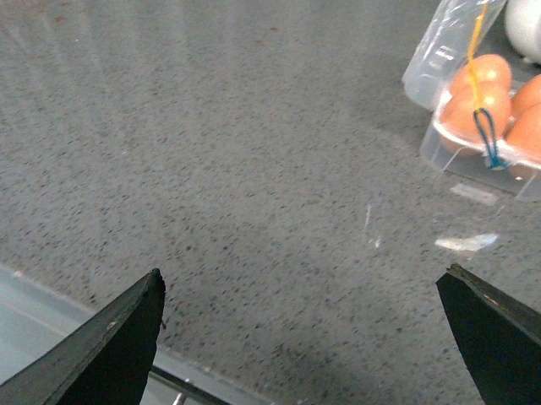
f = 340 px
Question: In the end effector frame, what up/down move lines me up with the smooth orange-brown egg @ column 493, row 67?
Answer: Up: 3.5 cm

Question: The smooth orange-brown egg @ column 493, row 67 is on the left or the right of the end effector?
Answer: Right

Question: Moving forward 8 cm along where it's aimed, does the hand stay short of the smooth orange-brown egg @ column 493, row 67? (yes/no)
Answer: Yes

